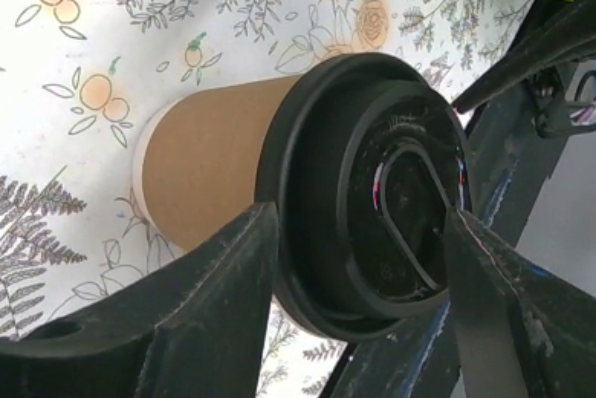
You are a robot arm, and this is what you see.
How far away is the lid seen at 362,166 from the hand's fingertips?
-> 0.019 m
